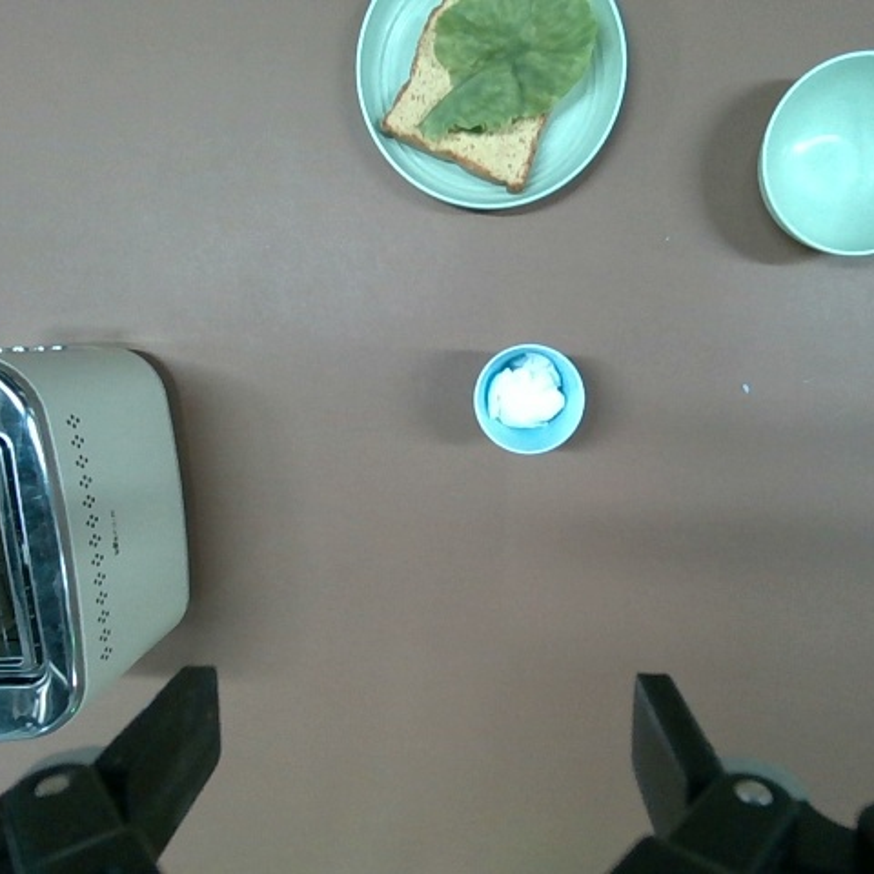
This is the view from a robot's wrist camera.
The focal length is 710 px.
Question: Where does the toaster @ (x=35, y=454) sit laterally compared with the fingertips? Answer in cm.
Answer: Approximately 25.2 cm left.

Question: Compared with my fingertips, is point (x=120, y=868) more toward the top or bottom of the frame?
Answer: Point (x=120, y=868) is nearer the bottom of the frame than the fingertips.

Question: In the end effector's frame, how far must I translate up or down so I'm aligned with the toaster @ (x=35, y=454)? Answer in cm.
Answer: The gripper should go 3.4 cm up.

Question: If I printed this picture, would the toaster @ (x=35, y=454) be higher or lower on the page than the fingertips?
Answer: In the picture, the toaster @ (x=35, y=454) appears higher than the fingertips.

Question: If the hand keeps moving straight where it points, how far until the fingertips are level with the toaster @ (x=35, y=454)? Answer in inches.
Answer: The toaster @ (x=35, y=454) is 10.2 in ahead.

